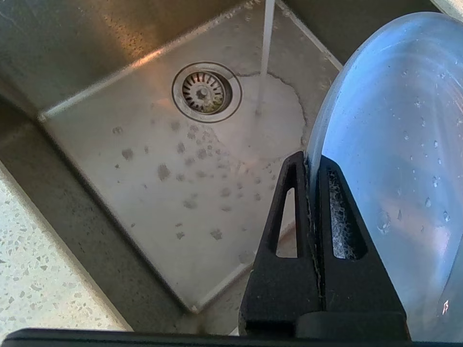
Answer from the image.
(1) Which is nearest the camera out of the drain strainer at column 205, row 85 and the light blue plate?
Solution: The light blue plate is nearer the lens.
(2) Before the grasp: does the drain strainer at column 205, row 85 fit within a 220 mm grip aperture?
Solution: yes
